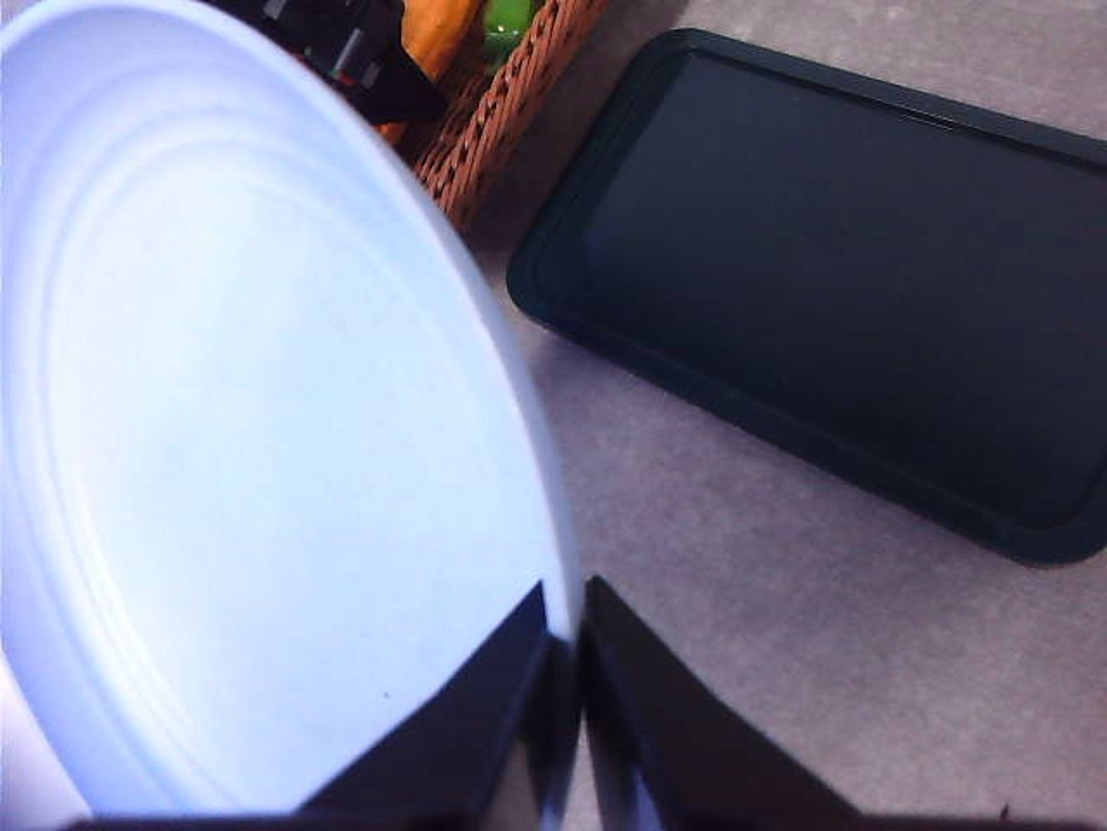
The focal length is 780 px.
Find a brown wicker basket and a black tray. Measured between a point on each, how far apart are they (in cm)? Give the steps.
Brown wicker basket: at (455, 154), depth ≈ 33.7 cm
Black tray: at (855, 264), depth ≈ 32.7 cm
Gap in the image plane ≈ 17.5 cm
Depth gap = 33.7 - 32.7 = 1.0 cm
Straight-line distance = sqrt(gap in the image plane^2 + depth gap^2) = sqrt(17.5^2 + 1.0^2) = 17.5 cm
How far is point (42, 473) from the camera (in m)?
0.21
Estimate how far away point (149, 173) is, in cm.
16.1
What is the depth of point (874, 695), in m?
0.28
